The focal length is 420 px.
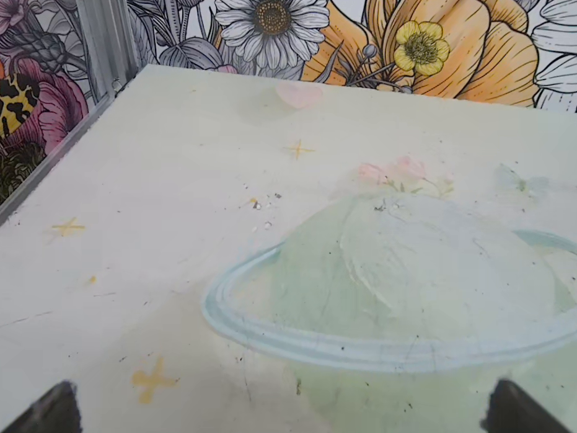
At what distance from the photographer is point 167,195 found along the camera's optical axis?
341 mm

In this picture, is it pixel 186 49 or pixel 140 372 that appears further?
pixel 186 49

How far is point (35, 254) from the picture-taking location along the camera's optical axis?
29.6cm

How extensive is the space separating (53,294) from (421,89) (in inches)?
16.02

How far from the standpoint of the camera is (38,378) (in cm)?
23.9

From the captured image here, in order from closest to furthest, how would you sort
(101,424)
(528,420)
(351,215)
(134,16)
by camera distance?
(528,420) < (101,424) < (351,215) < (134,16)

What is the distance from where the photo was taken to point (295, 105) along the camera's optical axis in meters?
0.432

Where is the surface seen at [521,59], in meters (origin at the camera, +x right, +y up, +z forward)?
(0.246, 0.157, 0.427)

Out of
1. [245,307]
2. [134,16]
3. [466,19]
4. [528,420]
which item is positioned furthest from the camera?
[134,16]

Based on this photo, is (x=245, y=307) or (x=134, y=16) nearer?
(x=245, y=307)

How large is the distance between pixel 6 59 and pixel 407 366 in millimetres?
399

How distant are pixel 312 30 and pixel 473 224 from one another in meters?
0.264

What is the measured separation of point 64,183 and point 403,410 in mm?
297

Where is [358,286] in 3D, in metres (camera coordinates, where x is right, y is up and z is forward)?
(0.047, -0.042, 0.286)

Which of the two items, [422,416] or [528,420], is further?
[422,416]

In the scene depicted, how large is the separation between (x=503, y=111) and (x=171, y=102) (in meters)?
0.353

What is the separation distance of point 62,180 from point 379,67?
0.341 metres

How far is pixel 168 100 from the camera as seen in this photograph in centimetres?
43.7

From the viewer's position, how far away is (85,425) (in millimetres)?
224

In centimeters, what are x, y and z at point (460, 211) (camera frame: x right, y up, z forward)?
(13.8, 0.6, 33.7)

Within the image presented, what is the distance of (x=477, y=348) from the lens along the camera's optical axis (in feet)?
0.844

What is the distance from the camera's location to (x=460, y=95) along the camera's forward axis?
0.467m

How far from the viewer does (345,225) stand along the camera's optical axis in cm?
32.3
